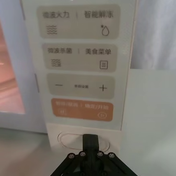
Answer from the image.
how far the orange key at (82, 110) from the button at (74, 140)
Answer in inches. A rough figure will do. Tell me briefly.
Close to 2 inches.
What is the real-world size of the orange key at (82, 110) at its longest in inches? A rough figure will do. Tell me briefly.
Estimated 2 inches.
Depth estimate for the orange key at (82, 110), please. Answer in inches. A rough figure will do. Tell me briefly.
About 6 inches.
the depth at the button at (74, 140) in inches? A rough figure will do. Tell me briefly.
Its depth is about 7 inches.
